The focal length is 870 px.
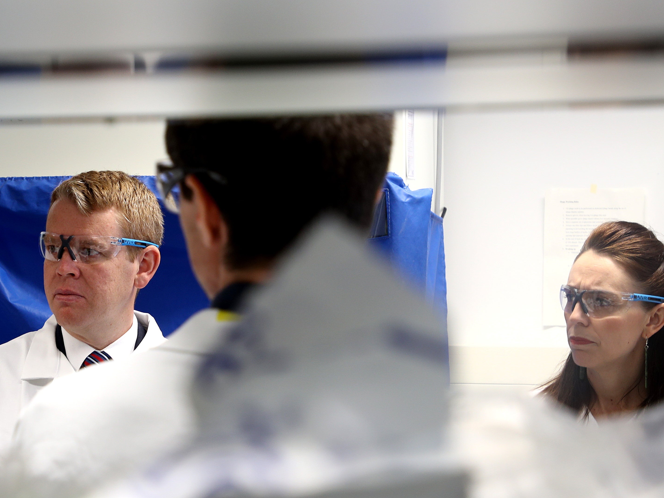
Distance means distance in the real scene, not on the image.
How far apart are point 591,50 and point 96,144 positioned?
2227 mm

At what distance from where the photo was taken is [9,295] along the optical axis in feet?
8.02

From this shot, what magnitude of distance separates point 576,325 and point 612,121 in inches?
50.7

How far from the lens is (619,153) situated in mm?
2983

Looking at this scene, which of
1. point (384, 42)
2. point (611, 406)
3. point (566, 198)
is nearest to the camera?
point (384, 42)

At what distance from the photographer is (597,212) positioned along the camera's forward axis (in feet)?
9.94

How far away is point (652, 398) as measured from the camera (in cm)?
185

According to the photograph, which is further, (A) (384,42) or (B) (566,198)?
(B) (566,198)

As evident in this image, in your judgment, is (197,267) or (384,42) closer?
(384,42)

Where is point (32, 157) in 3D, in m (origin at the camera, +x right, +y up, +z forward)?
(-0.87, 0.26, 2.57)

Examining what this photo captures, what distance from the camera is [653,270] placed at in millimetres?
1922

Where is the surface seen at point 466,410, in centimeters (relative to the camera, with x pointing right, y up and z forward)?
(6, -8, 42)

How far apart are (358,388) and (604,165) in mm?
2886

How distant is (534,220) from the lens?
3051mm

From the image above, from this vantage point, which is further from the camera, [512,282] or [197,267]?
[512,282]

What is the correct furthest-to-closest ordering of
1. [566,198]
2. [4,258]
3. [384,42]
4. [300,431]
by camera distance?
1. [566,198]
2. [4,258]
3. [384,42]
4. [300,431]

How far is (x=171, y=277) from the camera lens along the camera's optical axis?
2486mm

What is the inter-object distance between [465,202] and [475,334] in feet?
1.54

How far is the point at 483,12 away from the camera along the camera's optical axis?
456mm

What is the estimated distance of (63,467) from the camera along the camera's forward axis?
46cm

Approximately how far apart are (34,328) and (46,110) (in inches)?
76.4

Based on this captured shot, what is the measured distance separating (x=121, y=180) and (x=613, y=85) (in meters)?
1.70

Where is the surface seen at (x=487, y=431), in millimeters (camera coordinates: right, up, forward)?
(75, -88, 415)
